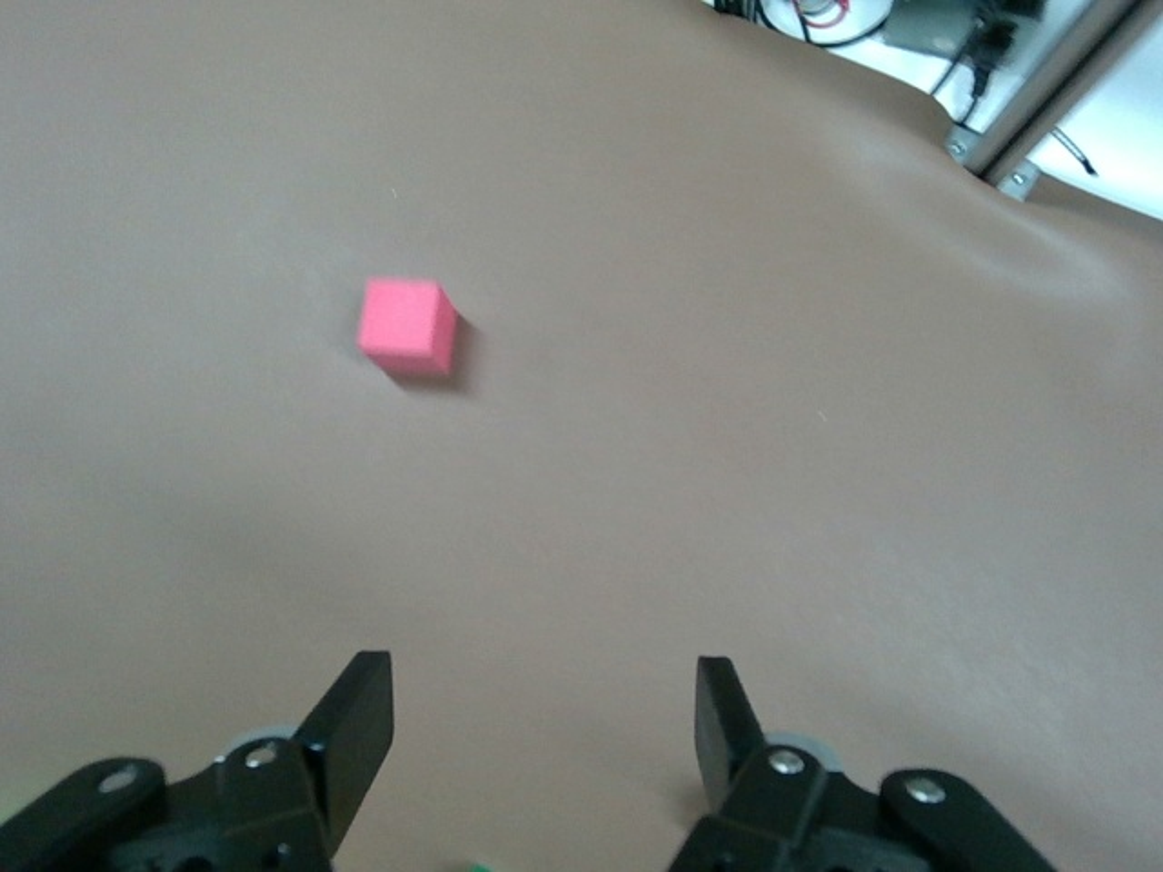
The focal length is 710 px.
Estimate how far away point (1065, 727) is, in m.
0.529
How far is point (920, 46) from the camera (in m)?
0.634
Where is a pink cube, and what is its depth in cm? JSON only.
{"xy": [409, 317], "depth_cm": 55.9}
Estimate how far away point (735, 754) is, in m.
0.117
